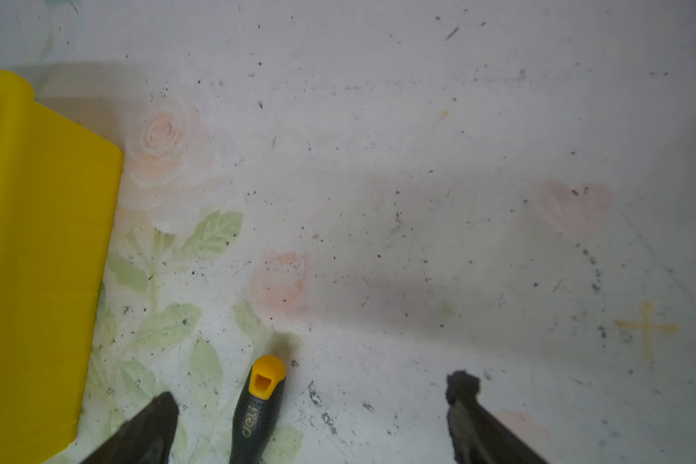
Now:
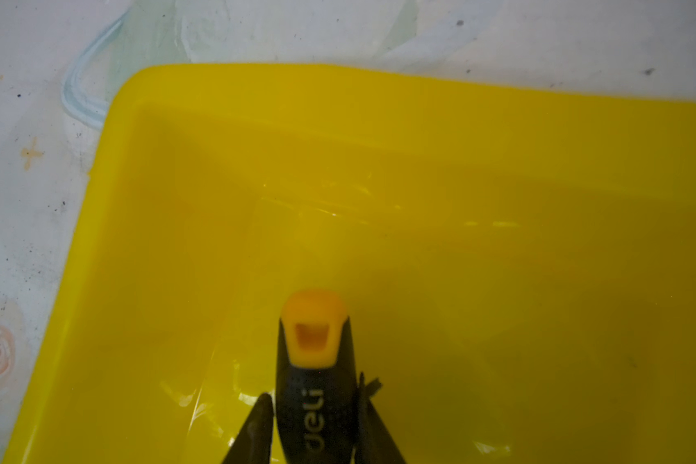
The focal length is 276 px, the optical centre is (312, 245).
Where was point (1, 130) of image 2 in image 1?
out of view
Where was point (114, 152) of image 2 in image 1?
out of view
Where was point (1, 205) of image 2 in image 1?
out of view
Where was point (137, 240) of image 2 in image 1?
out of view
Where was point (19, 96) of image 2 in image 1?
out of view
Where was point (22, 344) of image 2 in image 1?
out of view
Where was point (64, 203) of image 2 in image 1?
out of view
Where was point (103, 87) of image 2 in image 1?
out of view
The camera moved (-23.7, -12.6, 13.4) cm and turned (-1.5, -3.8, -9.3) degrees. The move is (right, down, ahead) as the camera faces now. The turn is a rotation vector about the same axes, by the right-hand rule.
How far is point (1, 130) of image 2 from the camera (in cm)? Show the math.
Same point in image 1: out of view, so can't triangulate
Depth ~ 21.4 cm
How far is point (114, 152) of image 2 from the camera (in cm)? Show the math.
Same point in image 1: out of view, so can't triangulate
Depth ~ 7.4 cm
